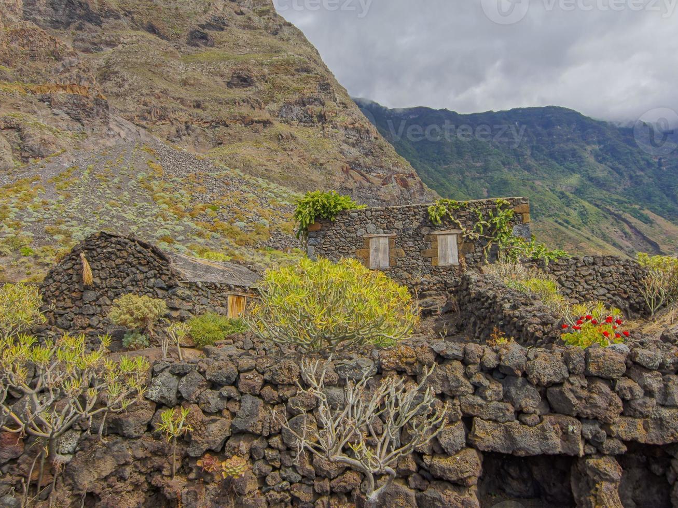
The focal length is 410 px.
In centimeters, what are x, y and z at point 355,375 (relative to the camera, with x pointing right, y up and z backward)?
(20, -146, -495)

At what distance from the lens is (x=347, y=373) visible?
16.3 ft

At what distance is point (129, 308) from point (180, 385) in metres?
6.36

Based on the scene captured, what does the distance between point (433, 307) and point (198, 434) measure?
8.29 meters

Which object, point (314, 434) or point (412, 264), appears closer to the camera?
point (314, 434)

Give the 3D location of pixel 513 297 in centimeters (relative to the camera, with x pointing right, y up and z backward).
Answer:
(329, -82, -764)

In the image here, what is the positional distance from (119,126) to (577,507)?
5962cm

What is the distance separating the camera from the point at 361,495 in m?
4.63

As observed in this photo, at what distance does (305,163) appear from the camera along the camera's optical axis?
2630 inches

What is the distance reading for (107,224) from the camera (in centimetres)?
2847

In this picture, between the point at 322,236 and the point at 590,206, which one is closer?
the point at 322,236

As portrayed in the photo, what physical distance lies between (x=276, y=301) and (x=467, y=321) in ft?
18.9

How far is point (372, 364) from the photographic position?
16.4ft

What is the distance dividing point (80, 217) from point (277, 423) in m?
29.1

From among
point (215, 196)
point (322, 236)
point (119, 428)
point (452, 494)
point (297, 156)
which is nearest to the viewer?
point (452, 494)

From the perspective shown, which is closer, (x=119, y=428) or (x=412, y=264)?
(x=119, y=428)

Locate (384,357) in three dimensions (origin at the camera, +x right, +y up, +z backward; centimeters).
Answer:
(56, -127, -502)

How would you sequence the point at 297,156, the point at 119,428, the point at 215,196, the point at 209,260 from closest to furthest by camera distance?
the point at 119,428 < the point at 209,260 < the point at 215,196 < the point at 297,156

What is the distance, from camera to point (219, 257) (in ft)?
76.9

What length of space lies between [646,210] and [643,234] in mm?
12934

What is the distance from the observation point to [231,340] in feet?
34.2

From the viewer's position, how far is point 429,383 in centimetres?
480

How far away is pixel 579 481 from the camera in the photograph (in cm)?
444
